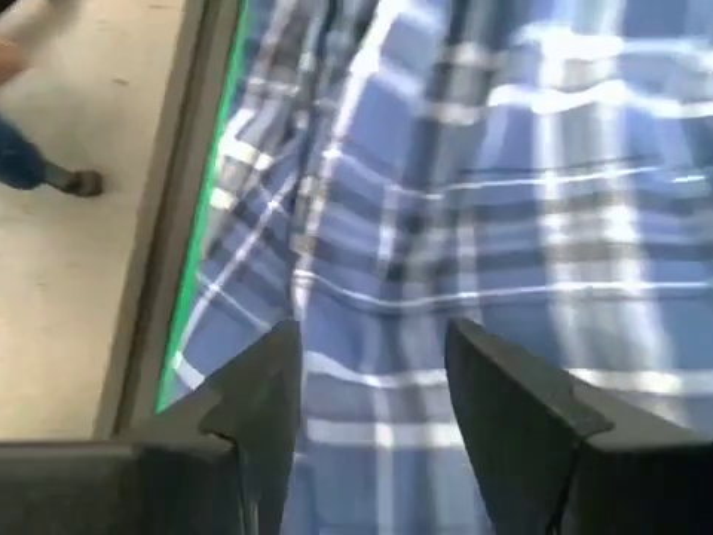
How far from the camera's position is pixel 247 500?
6.0 centimetres

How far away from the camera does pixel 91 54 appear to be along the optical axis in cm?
91.8

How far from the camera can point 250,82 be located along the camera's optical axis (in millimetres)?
181

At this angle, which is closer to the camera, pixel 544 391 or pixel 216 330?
pixel 544 391

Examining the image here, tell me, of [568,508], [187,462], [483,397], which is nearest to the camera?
[187,462]

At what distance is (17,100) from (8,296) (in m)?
0.383

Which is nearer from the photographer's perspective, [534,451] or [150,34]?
[534,451]

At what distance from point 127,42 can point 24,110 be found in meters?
0.240

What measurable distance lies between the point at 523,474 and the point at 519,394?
1.3 cm

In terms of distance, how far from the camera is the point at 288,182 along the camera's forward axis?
18.1 centimetres

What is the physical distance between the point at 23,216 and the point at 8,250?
7.3 centimetres

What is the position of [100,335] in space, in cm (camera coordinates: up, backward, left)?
(-13.6, -93.6, 51.6)

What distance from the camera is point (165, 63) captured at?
3.092 ft

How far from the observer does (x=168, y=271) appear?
17.7cm

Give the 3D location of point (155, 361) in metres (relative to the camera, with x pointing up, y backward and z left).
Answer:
(-0.035, -0.176, 0.076)

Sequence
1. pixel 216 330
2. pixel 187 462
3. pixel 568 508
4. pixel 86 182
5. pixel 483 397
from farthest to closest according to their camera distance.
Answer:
1. pixel 86 182
2. pixel 216 330
3. pixel 483 397
4. pixel 568 508
5. pixel 187 462

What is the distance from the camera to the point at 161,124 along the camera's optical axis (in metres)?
0.176

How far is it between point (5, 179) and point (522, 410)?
609 mm

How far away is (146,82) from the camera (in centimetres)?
93.7

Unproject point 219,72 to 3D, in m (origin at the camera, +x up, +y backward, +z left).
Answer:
(0.074, -0.179, 0.052)

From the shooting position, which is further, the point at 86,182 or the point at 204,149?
the point at 86,182

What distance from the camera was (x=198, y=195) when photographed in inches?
7.01

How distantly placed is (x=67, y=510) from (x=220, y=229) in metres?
0.151
